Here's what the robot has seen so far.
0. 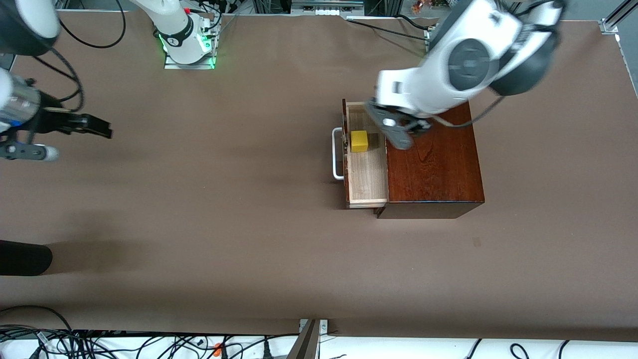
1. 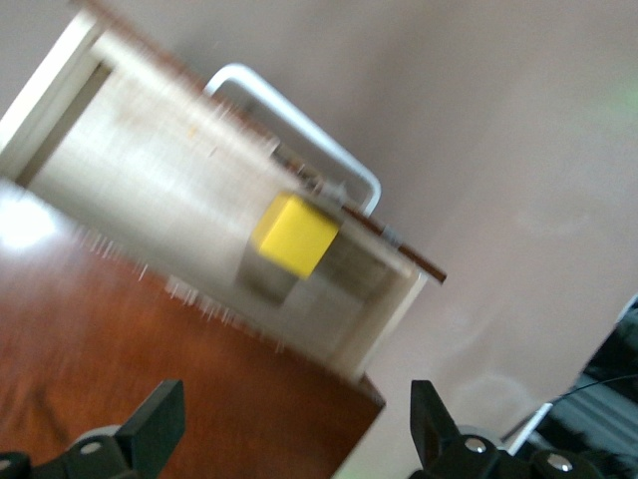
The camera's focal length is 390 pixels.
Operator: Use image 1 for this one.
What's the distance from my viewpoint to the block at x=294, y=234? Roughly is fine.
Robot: 31 cm
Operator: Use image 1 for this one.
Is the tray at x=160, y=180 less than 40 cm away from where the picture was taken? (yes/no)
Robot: Yes
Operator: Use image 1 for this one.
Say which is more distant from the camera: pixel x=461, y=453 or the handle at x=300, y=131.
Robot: The handle at x=300, y=131
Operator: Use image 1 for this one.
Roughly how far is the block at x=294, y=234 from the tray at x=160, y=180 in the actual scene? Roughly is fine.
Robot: 12 cm
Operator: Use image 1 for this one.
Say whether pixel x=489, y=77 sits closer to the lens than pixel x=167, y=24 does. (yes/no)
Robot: No
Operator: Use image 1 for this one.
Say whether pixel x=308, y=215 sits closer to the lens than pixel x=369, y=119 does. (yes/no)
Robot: Yes
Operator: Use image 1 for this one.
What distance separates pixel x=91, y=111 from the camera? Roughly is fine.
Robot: 29 cm
